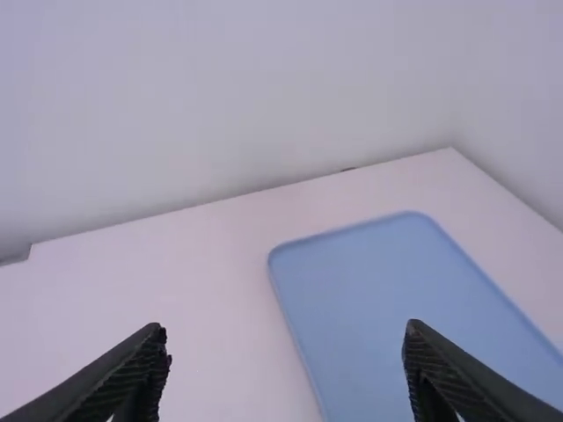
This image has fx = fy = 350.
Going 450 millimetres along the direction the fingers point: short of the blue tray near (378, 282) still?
No
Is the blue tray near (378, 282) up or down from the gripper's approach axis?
Down
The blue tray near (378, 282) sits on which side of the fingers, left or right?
Right
